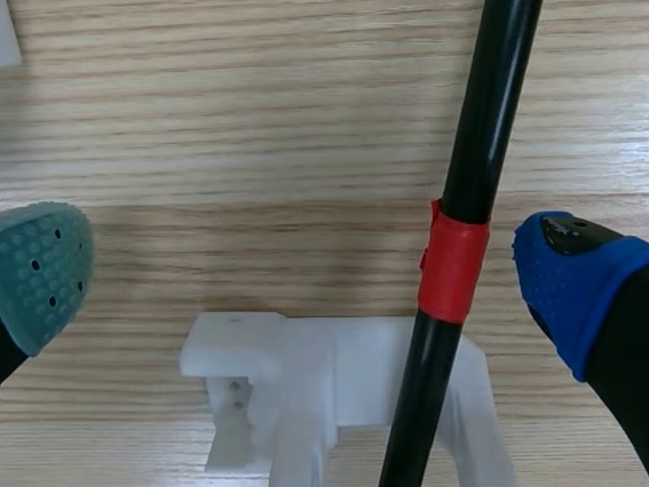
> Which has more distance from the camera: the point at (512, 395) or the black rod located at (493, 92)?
the point at (512, 395)
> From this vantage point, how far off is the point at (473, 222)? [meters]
around 0.117 m
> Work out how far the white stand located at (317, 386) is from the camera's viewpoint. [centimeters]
around 14.7 cm
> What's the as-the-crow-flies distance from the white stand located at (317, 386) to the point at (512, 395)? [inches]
around 2.9 in
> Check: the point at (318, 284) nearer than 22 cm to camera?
yes
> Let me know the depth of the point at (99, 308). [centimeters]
around 17.2 cm
